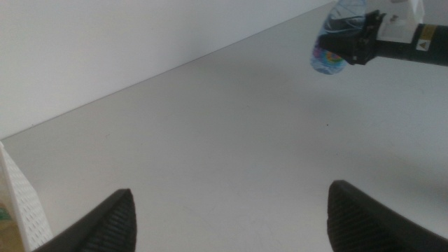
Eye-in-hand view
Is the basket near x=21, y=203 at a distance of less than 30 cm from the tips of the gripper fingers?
Nope

